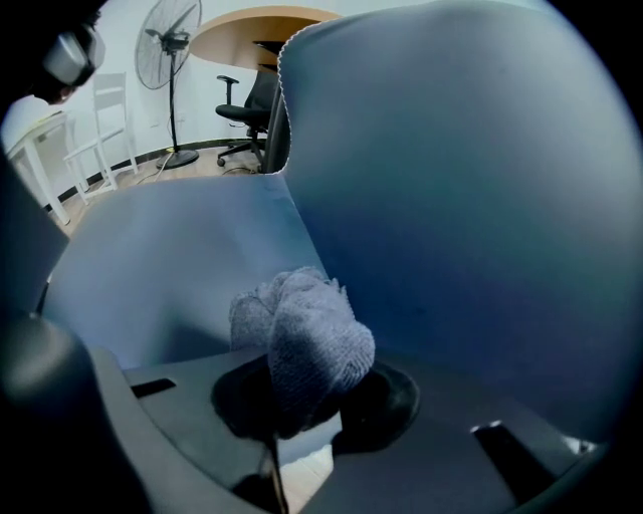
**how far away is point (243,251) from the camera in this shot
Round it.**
approx. 15 cm

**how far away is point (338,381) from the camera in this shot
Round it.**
approx. 6 cm

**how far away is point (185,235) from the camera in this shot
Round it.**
approx. 14 cm

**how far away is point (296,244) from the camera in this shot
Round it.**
approx. 17 cm

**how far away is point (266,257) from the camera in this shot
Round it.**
approx. 15 cm

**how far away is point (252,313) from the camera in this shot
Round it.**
approx. 10 cm

